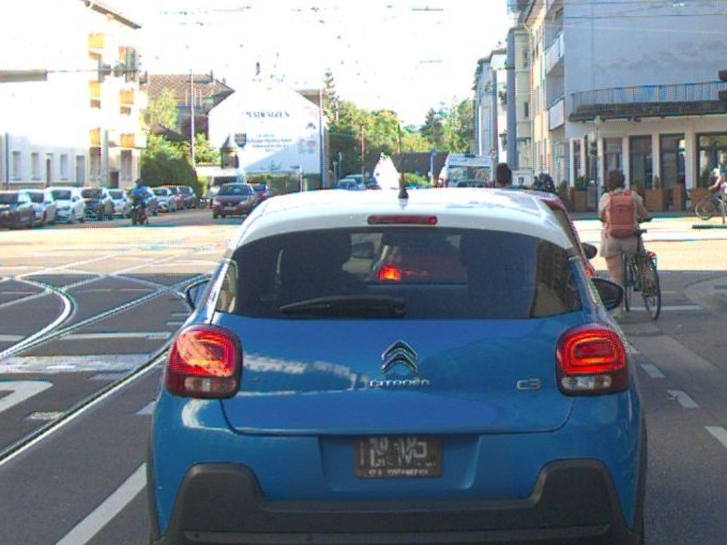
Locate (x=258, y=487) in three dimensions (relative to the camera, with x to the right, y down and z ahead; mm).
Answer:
(-320, 639, 5526)

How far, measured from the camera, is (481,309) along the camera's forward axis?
5608 mm

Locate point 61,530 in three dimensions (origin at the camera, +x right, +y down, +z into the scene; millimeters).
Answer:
(-1325, 1086, 7992)

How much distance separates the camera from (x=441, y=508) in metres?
5.53

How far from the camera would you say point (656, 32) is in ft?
239

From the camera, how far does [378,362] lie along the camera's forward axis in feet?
18.4

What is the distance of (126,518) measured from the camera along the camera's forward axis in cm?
821

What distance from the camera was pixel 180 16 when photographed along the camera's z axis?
41.5 m

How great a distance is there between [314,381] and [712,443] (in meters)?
5.11

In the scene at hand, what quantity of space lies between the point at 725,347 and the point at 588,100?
58.0 meters

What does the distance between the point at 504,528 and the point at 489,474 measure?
166mm

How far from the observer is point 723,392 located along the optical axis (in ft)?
42.4

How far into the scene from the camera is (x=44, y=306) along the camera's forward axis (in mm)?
21943

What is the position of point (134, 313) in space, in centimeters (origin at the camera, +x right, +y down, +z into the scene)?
(-258, 44, 2031)

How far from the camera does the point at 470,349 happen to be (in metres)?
5.61

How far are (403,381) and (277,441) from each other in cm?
43
